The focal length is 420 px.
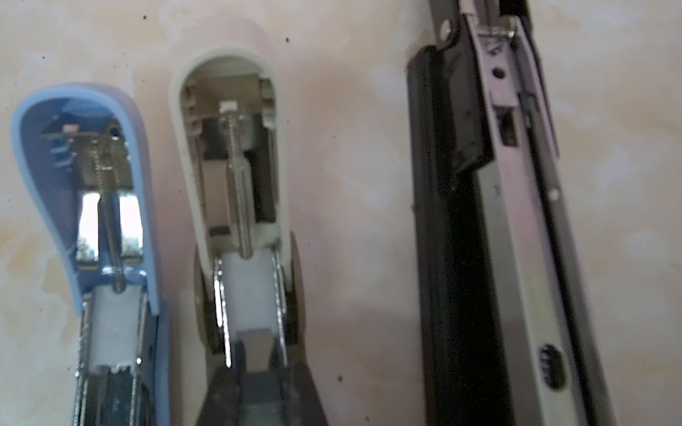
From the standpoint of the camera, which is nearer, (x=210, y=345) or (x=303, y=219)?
(x=210, y=345)

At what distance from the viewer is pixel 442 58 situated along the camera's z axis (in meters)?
0.139

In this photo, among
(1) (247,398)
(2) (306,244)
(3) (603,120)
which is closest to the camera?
(1) (247,398)

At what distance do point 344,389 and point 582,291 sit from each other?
0.063m

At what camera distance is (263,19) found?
0.492 feet

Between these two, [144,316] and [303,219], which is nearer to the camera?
[144,316]

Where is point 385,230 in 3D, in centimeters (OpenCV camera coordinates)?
(1.3, 0.4, 14.0)

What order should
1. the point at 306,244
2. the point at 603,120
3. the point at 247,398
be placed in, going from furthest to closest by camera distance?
the point at 603,120 > the point at 306,244 > the point at 247,398

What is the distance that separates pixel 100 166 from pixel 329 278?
7.3cm

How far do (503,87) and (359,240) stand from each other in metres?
0.058

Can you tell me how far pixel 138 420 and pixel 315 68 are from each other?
0.114 metres

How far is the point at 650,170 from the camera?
0.524 ft

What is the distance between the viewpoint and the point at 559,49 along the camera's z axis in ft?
0.544

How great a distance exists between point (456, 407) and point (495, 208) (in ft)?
0.161

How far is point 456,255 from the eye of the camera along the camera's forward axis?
0.132 metres

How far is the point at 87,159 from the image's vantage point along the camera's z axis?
3.57 inches

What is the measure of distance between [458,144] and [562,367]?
0.055 meters

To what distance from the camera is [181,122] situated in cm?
7.5

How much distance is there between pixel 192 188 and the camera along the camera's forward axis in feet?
0.279

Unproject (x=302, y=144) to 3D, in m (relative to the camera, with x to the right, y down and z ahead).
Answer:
(-0.013, -0.022, 0.142)

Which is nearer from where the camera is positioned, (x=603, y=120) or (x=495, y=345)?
(x=495, y=345)

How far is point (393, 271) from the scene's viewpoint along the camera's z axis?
138 millimetres

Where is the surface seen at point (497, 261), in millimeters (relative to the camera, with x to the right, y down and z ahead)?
(37, 10, 118)
